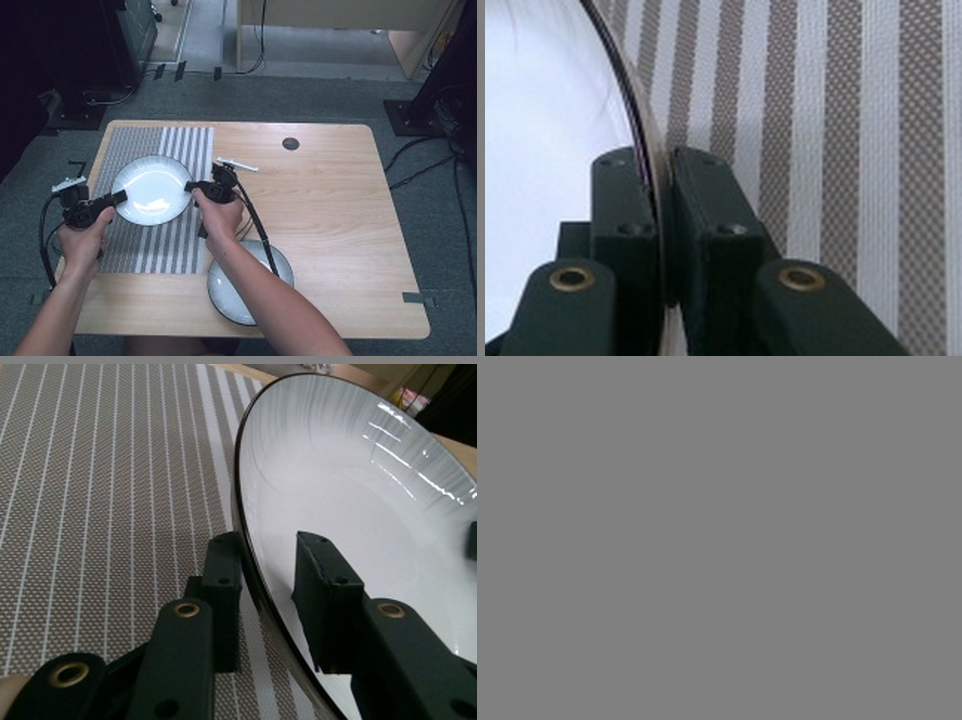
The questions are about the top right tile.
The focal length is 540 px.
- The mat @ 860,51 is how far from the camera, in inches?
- 7.1 inches
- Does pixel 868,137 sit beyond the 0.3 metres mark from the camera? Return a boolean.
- False
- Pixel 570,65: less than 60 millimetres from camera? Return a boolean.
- False
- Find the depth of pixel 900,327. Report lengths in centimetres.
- 15.6 centimetres
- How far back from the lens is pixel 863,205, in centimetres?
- 16.9 centimetres
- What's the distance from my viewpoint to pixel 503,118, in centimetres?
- 16.2 centimetres
